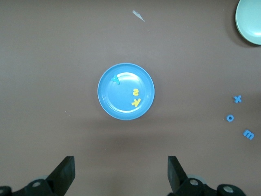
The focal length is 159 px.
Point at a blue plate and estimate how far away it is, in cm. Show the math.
Pixel: (118, 102)
Edges: (97, 91), (154, 91)
Span in the image = 154 − 97 = 57 px
True span ≈ 19.8 cm
Depth = focal length × true span ÷ span in the image = 159 × 19.8 ÷ 57 = 55.2 cm
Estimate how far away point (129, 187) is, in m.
0.61
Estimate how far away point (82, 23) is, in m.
0.55
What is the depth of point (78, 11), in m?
0.54
